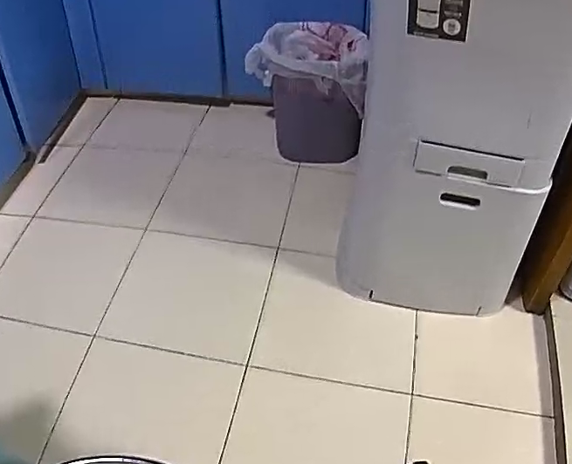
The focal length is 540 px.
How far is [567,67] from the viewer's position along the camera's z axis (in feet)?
2.147

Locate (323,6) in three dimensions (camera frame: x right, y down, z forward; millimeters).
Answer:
(110, -578, 1286)

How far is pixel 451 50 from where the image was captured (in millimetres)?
670

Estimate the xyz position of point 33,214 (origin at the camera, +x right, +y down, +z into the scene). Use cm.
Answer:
(-60.3, -5.8, 119.6)

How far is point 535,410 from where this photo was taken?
34.17 inches

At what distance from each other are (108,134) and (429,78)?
1007mm

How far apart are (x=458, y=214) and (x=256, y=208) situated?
50.7cm

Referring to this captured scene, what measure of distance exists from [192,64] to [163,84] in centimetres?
11.8

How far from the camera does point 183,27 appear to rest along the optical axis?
1.379 m

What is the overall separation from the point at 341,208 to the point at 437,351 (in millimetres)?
415

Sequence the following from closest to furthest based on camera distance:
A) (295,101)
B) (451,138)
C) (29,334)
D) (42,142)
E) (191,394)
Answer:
(451,138) → (191,394) → (29,334) → (295,101) → (42,142)

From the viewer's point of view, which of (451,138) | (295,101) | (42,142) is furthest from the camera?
(42,142)

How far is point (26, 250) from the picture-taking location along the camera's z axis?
1.106 meters

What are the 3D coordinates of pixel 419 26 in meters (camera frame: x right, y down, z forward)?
(0.180, -0.272, 0.655)

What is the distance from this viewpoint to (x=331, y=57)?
1.226 meters

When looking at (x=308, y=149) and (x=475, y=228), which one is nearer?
(x=475, y=228)

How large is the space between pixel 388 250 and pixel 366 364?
206 mm

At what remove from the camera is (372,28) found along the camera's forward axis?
2.413 feet

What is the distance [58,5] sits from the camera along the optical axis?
1.328 m

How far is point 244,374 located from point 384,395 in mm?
247

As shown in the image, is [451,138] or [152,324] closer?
[451,138]

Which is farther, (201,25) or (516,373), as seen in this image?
(201,25)

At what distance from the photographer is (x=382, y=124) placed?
31.56 inches
